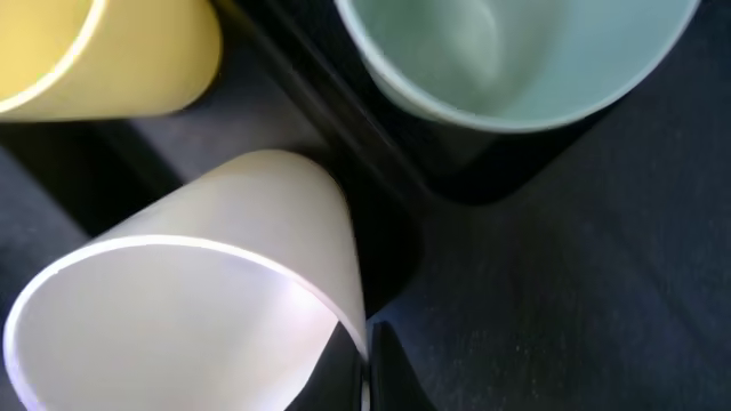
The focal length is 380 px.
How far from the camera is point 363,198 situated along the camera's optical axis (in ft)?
0.505

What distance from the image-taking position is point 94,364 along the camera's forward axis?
8.8cm

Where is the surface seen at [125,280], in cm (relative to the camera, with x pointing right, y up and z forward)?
(-6.3, -1.9, 9.8)

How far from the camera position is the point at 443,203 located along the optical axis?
0.157m

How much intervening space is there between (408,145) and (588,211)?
0.270 ft

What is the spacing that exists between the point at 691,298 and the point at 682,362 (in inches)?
1.18

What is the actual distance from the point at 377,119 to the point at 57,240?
0.144 meters

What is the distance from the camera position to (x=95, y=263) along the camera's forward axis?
0.086m

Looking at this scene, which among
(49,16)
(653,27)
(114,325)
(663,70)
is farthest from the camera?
(663,70)

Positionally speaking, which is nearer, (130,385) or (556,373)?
(130,385)

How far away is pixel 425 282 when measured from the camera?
0.161m

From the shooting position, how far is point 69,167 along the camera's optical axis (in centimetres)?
15.1

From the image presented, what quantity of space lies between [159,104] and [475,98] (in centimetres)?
11.1

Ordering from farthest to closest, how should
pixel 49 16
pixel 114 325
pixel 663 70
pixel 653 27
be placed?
pixel 663 70 → pixel 49 16 → pixel 114 325 → pixel 653 27

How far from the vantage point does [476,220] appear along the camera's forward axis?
0.519 ft

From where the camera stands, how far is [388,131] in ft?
0.498

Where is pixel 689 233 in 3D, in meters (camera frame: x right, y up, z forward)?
(0.140, -0.011, 0.159)

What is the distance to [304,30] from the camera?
0.475 ft

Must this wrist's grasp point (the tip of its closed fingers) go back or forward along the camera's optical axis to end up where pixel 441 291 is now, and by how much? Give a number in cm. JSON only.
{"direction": "forward", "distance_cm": 6.5}

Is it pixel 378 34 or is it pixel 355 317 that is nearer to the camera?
pixel 355 317

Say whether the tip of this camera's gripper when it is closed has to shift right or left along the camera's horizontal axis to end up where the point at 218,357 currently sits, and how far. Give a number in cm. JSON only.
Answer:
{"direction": "left", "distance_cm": 4.4}

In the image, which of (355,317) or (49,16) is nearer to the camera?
(355,317)

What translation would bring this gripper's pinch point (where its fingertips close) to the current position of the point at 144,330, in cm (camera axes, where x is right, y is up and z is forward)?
(-6.0, 0.2, 0.3)

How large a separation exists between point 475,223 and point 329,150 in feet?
0.224

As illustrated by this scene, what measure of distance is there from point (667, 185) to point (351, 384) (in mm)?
162

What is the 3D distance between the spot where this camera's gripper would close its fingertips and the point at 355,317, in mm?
24

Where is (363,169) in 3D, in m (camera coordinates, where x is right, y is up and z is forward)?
(0.000, 0.016, 0.153)
